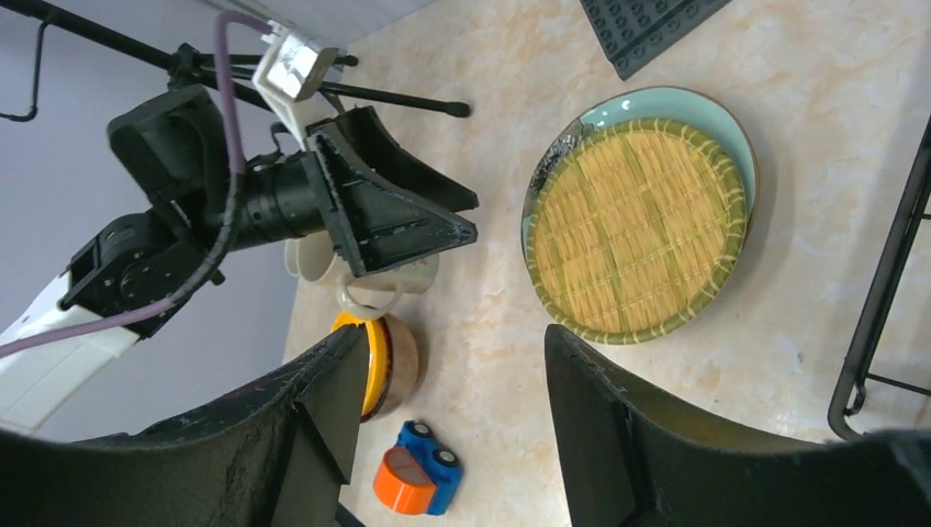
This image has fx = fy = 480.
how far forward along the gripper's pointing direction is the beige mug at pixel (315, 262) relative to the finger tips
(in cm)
Roughly 27.6 cm ahead of the tips.
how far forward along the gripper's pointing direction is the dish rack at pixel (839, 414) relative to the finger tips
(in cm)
Roughly 1.2 cm ahead of the tips.
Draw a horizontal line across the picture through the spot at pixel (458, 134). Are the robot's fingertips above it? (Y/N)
N.
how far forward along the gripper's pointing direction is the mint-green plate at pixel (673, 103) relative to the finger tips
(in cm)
Roughly 24.9 cm ahead of the tips.
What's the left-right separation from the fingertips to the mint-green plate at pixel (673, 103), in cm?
Best guess: 16.4 cm to the right.
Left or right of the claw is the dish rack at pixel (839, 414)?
Should be right.
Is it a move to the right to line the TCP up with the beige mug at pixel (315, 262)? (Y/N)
N
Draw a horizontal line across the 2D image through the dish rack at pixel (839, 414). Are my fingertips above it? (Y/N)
Y.
